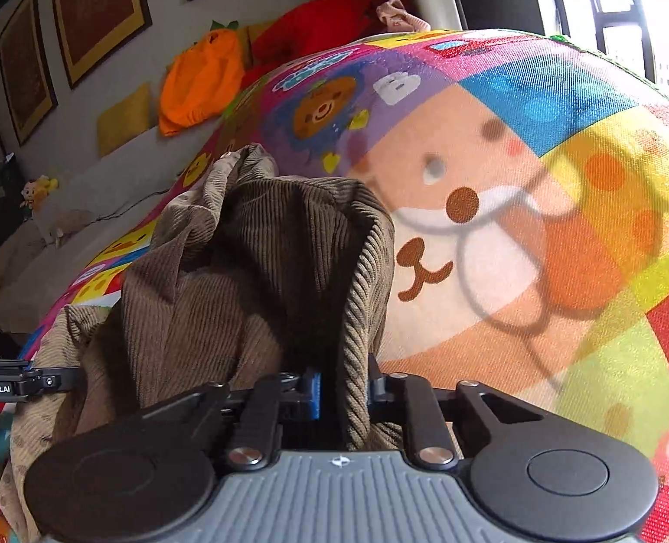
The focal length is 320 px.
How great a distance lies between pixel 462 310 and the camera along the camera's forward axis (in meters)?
0.152

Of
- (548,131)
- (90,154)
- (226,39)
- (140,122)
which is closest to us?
(548,131)

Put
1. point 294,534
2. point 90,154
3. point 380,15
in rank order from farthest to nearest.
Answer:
point 90,154
point 380,15
point 294,534

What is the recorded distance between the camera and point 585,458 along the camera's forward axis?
42mm

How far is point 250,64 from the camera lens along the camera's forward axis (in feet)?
2.949

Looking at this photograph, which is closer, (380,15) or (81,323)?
(81,323)

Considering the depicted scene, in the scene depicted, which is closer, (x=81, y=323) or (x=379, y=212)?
(x=379, y=212)

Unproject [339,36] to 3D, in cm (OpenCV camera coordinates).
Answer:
(0.9, -55.4, 61.5)

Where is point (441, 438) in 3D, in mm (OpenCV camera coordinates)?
(23, 36, 60)

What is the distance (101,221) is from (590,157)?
1.584 meters

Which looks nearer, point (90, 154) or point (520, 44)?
point (520, 44)

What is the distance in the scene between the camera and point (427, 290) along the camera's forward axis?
171mm

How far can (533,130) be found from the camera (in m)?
0.146

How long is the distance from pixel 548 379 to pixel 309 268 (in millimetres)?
130

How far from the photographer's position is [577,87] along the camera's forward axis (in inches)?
5.41

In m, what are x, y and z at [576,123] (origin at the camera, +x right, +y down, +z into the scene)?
(0.133, -0.084, 0.129)

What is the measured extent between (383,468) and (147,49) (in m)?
1.613

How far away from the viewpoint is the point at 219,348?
149 mm

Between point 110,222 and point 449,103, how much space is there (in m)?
1.267

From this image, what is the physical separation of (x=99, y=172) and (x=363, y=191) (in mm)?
1550

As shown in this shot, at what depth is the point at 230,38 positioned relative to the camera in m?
0.879

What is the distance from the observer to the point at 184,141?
3.227 feet

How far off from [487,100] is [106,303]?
443 millimetres
